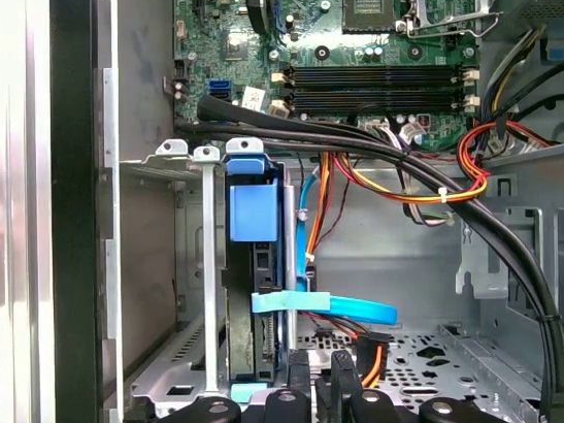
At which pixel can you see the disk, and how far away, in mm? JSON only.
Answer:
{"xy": [254, 212], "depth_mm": 191}

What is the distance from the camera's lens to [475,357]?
25.7 cm

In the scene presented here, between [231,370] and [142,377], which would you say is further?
[142,377]

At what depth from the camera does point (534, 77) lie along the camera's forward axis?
325 mm

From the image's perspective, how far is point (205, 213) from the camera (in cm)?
19.5

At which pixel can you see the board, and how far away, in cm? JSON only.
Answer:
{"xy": [380, 67], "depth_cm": 31.8}

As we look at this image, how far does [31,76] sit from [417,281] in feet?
1.232

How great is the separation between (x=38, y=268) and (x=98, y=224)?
229 millimetres

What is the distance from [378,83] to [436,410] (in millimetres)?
264

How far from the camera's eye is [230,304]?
19.6 cm

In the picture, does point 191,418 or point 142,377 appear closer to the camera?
point 191,418

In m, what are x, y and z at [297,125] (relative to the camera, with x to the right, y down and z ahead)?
(0.010, -0.055, 0.260)

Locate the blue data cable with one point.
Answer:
(324, 306)

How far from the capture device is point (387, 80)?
31.9 cm

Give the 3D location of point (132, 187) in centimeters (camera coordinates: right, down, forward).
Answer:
(-9.1, -1.5, 25.2)

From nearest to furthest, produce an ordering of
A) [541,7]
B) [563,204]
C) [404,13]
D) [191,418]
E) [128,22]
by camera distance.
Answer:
[191,418] < [563,204] < [128,22] < [541,7] < [404,13]

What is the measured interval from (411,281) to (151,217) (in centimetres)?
21.7

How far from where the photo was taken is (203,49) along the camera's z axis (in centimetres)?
33.2

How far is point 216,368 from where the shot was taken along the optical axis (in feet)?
0.646

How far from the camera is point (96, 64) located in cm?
18.0
